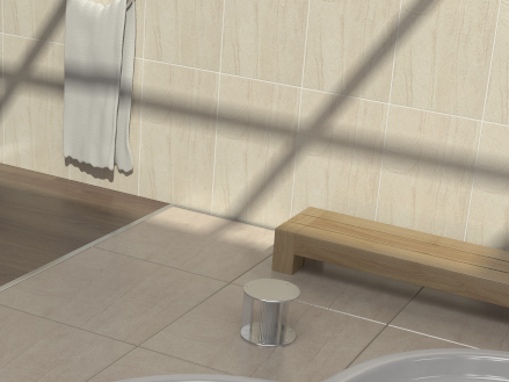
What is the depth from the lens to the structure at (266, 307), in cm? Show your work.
Edges: (270, 278), (270, 346)
True size across the line of sight ≈ 18.0 cm
Size in pixels = 346 - 278 = 68 px
Focal length ≈ 1030 px
Depth = focal length · true size / size in pixels = 1030 · 18.0 / 68 = 272.6 cm
